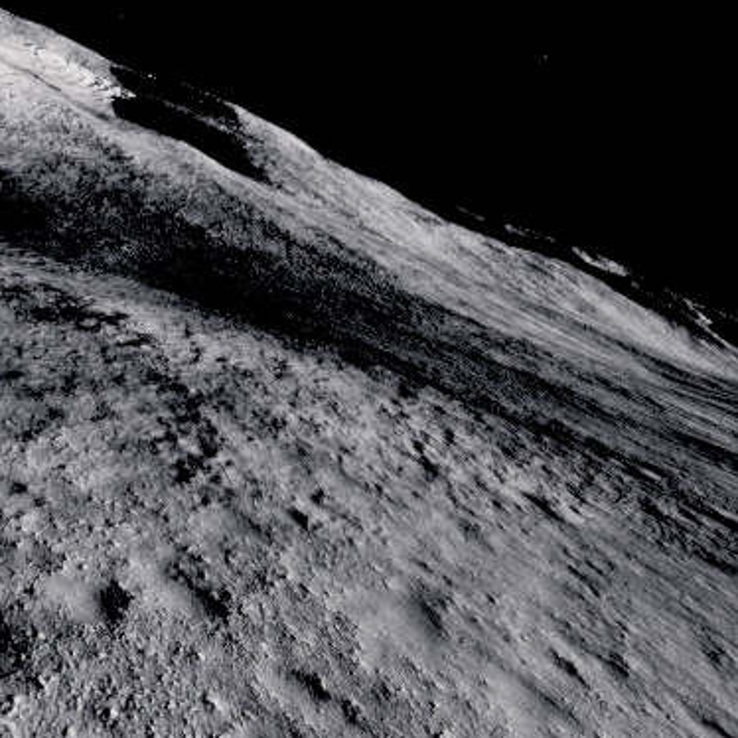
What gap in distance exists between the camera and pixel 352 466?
539 inches

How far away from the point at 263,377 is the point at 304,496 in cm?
997

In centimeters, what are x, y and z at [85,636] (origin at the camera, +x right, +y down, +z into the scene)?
(-243, 228, 523)

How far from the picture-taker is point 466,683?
705 centimetres

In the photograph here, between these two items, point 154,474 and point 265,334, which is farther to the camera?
point 265,334

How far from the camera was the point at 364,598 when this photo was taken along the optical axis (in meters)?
7.97

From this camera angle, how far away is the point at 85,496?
764 cm

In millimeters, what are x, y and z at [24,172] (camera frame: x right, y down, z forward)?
(-41241, -23380, 71410)

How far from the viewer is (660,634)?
1101 centimetres

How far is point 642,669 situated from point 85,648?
25.3 ft

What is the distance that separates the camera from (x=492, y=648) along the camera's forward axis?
26.6 feet

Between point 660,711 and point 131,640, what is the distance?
6684 mm

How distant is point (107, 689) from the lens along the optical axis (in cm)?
477

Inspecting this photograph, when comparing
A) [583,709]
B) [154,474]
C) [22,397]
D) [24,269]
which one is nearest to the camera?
[583,709]

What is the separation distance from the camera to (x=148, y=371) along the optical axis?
50.5 feet

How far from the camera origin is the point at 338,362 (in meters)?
31.0

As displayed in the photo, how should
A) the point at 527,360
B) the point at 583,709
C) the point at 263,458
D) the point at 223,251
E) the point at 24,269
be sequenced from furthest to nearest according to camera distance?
1. the point at 223,251
2. the point at 527,360
3. the point at 24,269
4. the point at 263,458
5. the point at 583,709

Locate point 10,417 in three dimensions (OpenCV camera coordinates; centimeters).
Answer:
(-545, 74, 914)

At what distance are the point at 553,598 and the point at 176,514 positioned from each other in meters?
6.32

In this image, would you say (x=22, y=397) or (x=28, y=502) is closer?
(x=28, y=502)

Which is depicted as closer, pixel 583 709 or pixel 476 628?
pixel 583 709

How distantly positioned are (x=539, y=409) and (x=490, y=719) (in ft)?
98.0

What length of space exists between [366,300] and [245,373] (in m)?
45.1
